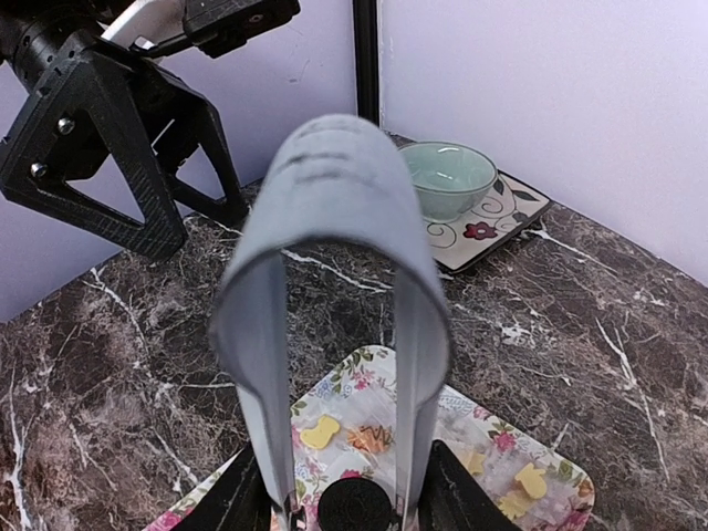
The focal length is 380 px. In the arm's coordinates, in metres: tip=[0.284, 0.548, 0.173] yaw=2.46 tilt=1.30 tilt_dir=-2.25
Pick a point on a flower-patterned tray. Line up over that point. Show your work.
Flower-patterned tray: at (357, 393)
Going straight down, the gripper lands: below the picture
Error right in the picture ≈ 0.004 m
Error up in the picture ≈ 0.103 m
Picture right, in the arm's axes = (cos(yaw), sin(yaw)) = (cos(2.46), sin(2.46)) = (-0.777, 0.630)
Picture up, in the arm's axes = (-sin(yaw), cos(yaw)) = (-0.630, -0.777)
Move = error right × picture right + error up × picture up = 0.004 × (-0.777, 0.630) + 0.103 × (-0.630, -0.777) = (-0.068, -0.078) m
New position = tip + move = (0.284, 0.548) + (-0.068, -0.078) = (0.216, 0.470) m
Distance to move = √((-0.068)² + (-0.078)²) = 0.103 m
Already lined up (within 0.02 m)? 0.103 ≥ 0.02, so no
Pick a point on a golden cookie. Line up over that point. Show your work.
Golden cookie: at (315, 437)
Going straight down, the gripper lands: below the picture
Error right in the picture ≈ -0.025 m
Error up in the picture ≈ 0.071 m
Picture right, in the arm's axes = (cos(yaw), sin(yaw)) = (cos(2.46), sin(2.46)) = (-0.777, 0.630)
Picture up, in the arm's axes = (-sin(yaw), cos(yaw)) = (-0.630, -0.777)
Move = error right × picture right + error up × picture up = -0.025 × (-0.777, 0.630) + 0.071 × (-0.630, -0.777) = (-0.025, -0.071) m
New position = tip + move = (0.284, 0.548) + (-0.025, -0.071) = (0.259, 0.477) m
Distance to move = √((-0.025)² + (-0.071)²) = 0.075 m
Already lined up (within 0.02 m)? 0.075 ≥ 0.02, so no
